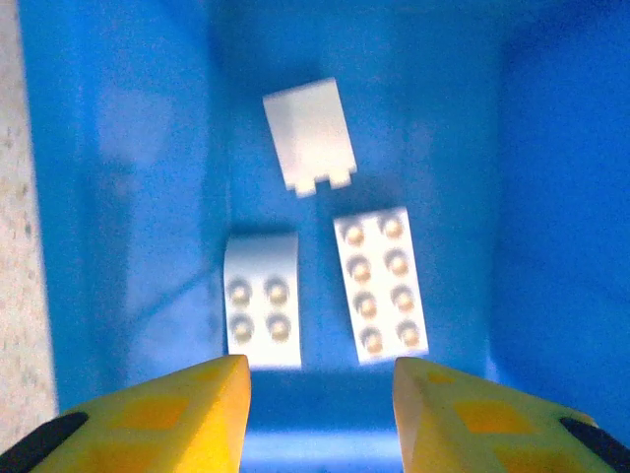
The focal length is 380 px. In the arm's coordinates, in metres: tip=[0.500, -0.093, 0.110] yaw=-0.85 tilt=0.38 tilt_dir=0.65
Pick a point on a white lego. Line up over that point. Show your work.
White lego: pixel (305, 115)
Where the gripper would land: (315, 289)
Offset right in the image ≈ -0.004 m
Offset up in the image ≈ 0.078 m
Image right, in the arm's axes = (cos(yaw), sin(yaw)) = (cos(-0.85), sin(-0.85)) = (0.660, -0.751)
Image up, in the arm's axes = (-sin(yaw), cos(yaw)) = (0.751, 0.660)
Move = offset right × image right + offset up × image up = -0.004 × (0.660, -0.751) + 0.078 × (0.751, 0.660) = (0.056, 0.054) m
New position = tip + move = (0.500, -0.093) + (0.056, 0.054) = (0.556, -0.039) m
Distance to move = √(0.056² + 0.054²) = 0.078 m
Lined up before the move (within 0.02 m)? 0.078 ≥ 0.02, so no
